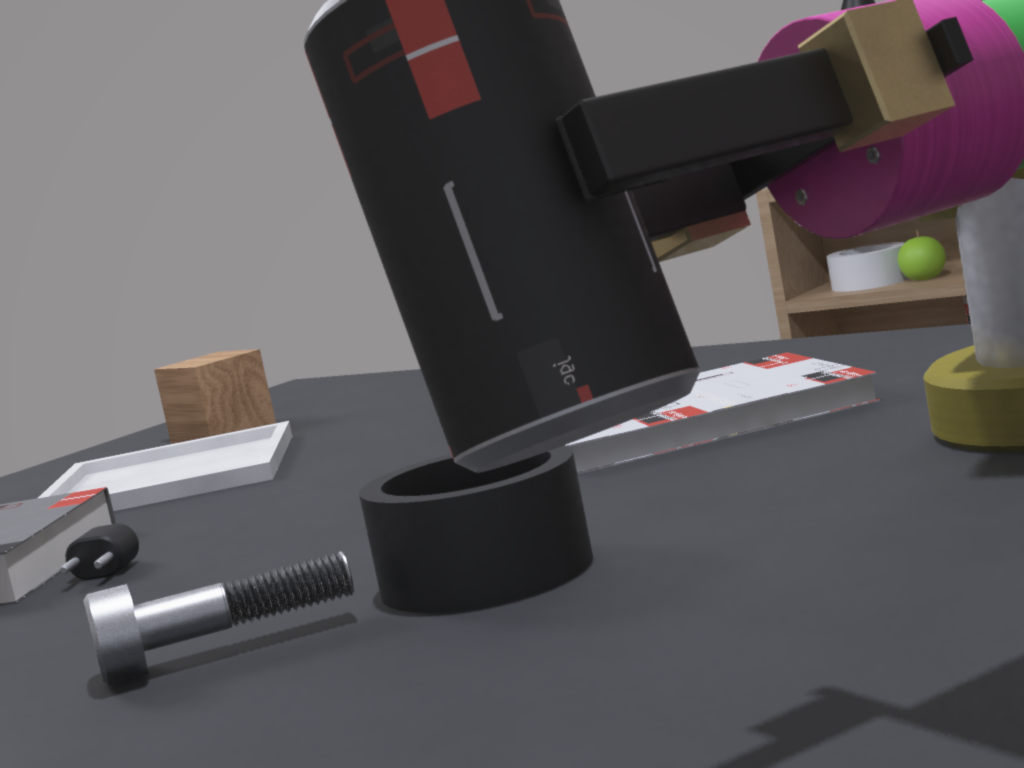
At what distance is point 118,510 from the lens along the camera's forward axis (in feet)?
3.493

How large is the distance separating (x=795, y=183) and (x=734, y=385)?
494 millimetres

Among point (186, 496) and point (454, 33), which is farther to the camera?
point (186, 496)

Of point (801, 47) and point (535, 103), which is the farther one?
point (801, 47)

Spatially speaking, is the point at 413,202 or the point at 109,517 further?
the point at 109,517

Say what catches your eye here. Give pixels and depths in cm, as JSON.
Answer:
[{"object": "tray", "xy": [181, 465], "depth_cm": 117.3}]

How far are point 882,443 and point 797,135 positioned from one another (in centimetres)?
44.7

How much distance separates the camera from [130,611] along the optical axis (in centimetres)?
66.8

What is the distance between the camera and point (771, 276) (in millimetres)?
2324

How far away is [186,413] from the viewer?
1.277m

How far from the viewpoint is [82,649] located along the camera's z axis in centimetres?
74.4

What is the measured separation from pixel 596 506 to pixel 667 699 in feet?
0.938

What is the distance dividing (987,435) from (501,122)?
448 millimetres

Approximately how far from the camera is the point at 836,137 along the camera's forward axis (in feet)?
1.416

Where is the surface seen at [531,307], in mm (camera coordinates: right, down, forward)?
(5, -18, 390)

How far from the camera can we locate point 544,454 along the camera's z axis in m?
0.741

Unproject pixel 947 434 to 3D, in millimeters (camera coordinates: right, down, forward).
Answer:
(209, 24, 798)

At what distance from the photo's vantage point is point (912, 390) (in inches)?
37.55
